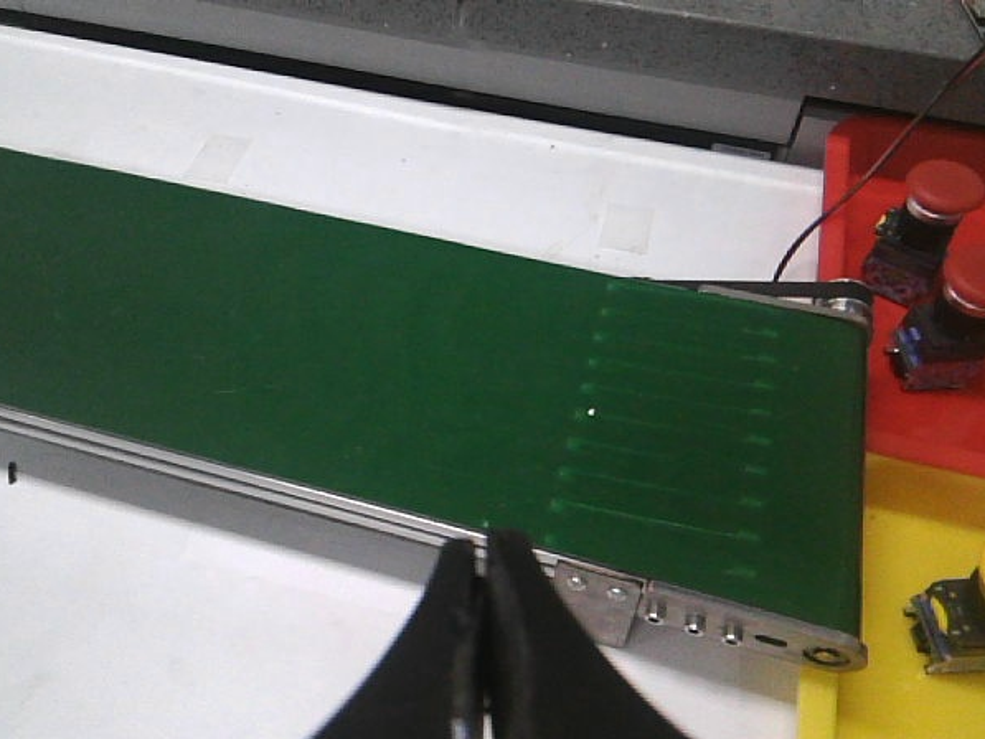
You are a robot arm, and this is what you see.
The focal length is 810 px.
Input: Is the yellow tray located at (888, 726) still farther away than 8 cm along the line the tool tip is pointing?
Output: Yes
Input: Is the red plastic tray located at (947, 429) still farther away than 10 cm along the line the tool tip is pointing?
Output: Yes
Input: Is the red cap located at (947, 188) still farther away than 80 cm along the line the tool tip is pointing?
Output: No
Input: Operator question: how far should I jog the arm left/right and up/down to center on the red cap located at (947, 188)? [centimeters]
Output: Needs 23.0 cm to the right and 1.5 cm up to point at the red cap located at (947, 188).
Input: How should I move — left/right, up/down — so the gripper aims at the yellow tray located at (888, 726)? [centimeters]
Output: Move the gripper 16.4 cm to the right and 18.1 cm down.
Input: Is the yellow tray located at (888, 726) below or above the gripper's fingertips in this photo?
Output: In the photo, the yellow tray located at (888, 726) is below the gripper's fingertips.
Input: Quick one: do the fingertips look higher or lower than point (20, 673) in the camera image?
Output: The fingertips are higher in the camera image.
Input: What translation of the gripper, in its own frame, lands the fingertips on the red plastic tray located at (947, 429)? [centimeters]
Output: The hand-frame displacement from the fingertips to the red plastic tray located at (947, 429) is 23.3 cm to the right, 10.0 cm down and 28.4 cm forward.
